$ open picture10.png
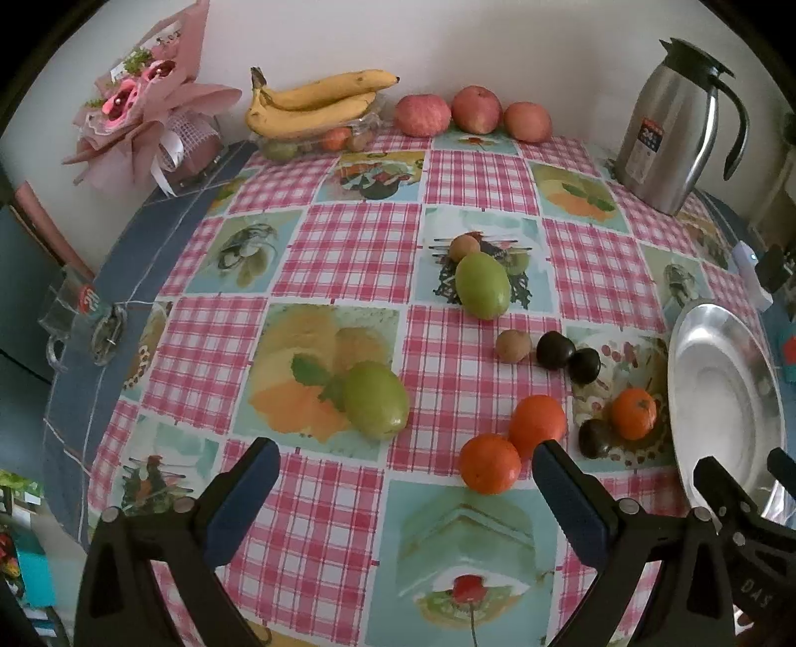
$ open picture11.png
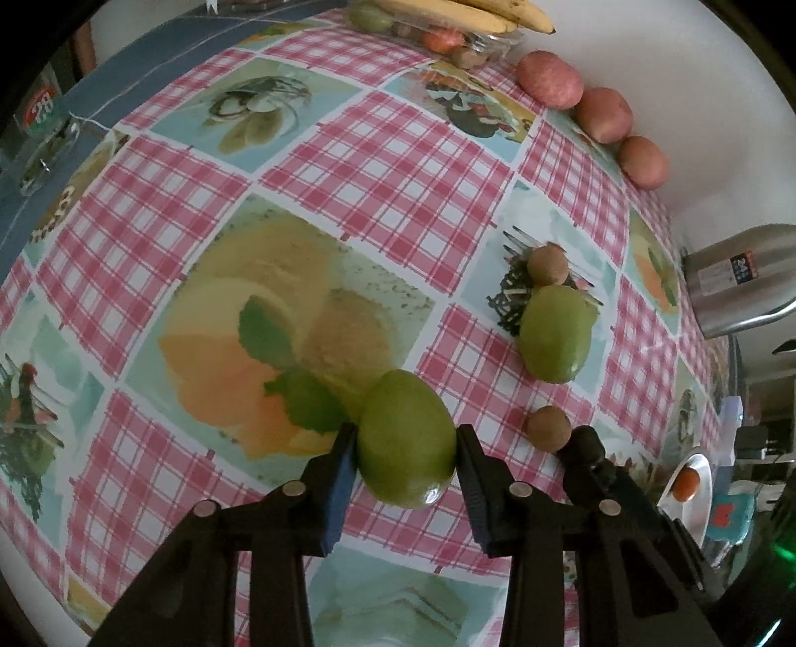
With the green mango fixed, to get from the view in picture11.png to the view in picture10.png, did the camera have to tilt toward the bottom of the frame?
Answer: Yes.
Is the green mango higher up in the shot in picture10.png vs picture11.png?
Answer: Yes.
